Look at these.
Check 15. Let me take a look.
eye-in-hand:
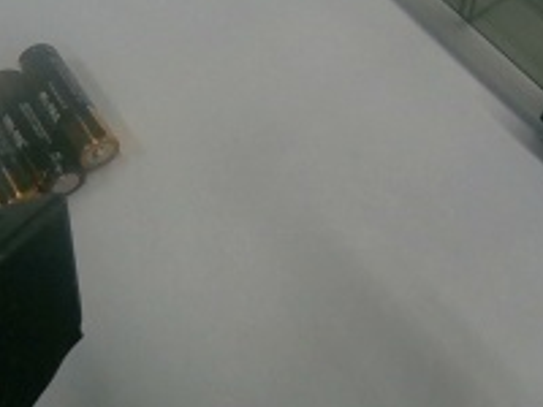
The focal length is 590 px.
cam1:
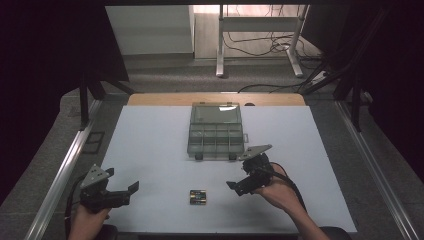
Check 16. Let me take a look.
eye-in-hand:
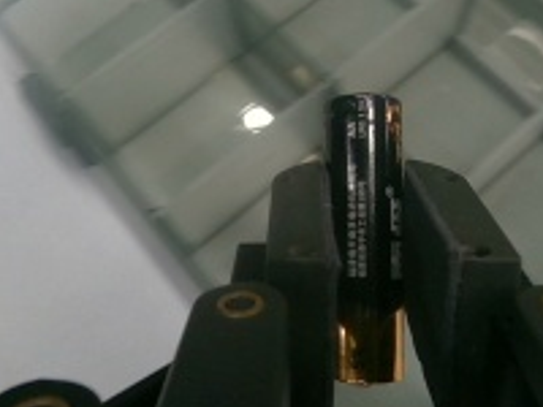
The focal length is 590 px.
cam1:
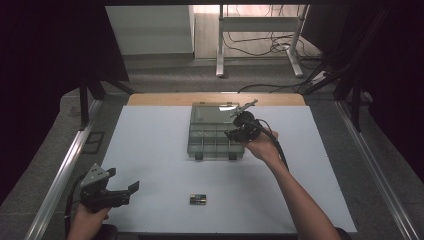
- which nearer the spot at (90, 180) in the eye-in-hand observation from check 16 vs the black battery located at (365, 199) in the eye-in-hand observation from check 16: black battery located at (365, 199) in the eye-in-hand observation from check 16
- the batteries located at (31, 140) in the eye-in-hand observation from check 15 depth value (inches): 7.6
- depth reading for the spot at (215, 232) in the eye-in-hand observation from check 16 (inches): 7.9
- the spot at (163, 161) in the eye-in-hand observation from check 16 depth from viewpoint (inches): 8.4
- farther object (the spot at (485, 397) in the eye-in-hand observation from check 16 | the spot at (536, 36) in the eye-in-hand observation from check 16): spot at (536, 36) in the eye-in-hand observation from check 16
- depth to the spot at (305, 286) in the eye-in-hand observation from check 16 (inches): 2.8
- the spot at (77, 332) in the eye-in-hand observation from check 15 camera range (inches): 3.7
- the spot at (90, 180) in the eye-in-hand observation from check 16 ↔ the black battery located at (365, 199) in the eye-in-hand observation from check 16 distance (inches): 5.7
